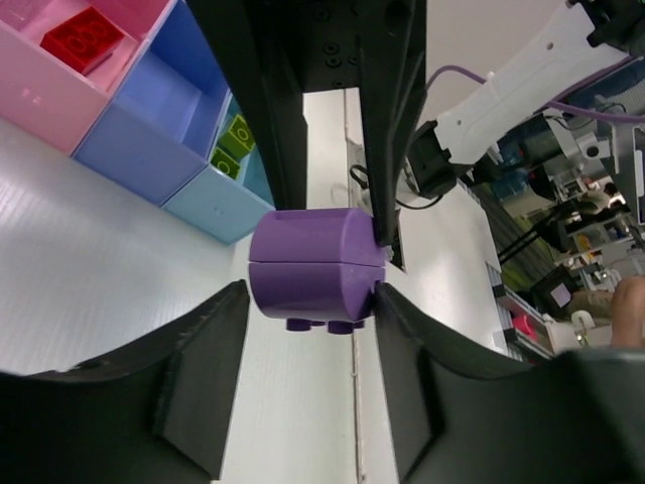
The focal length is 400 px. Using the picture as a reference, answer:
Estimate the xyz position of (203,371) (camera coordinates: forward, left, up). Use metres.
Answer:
(0.095, 0.030, -0.031)

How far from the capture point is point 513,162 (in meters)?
2.07

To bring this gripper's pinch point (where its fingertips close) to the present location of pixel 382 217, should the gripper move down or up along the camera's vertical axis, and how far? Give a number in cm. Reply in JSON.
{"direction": "up", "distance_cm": 2.8}

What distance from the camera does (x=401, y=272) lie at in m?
0.61

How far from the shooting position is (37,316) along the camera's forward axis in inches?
9.51

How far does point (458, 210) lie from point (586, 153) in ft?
0.95

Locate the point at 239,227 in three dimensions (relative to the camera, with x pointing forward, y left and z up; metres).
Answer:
(0.355, 0.078, 0.014)

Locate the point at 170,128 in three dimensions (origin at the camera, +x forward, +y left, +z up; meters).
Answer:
(0.378, 0.150, 0.110)

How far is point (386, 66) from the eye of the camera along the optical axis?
0.424 ft

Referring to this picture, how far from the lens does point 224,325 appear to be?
116 mm

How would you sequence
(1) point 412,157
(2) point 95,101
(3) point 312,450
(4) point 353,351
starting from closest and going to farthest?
(2) point 95,101, (3) point 312,450, (4) point 353,351, (1) point 412,157

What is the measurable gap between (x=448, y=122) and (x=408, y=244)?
0.784 feet

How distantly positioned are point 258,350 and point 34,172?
0.22m

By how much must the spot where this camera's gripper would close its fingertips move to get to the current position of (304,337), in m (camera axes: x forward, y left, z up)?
(0.257, 0.015, -0.079)

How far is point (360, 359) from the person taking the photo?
0.45 meters

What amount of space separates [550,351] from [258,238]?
1088 mm

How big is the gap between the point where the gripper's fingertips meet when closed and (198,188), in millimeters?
202

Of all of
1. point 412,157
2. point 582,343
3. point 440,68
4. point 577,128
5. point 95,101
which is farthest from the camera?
point 582,343

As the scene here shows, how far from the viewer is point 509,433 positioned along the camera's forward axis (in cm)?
4.7

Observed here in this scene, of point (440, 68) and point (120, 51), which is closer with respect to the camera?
point (120, 51)

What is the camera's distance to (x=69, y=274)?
0.866ft

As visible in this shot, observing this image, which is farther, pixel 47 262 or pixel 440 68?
pixel 440 68

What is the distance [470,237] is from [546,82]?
0.58 metres

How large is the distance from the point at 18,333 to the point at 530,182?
4.96m

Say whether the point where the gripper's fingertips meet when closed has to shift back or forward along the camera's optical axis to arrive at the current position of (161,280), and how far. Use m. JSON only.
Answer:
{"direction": "forward", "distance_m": 0.164}

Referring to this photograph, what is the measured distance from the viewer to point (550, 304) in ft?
7.48
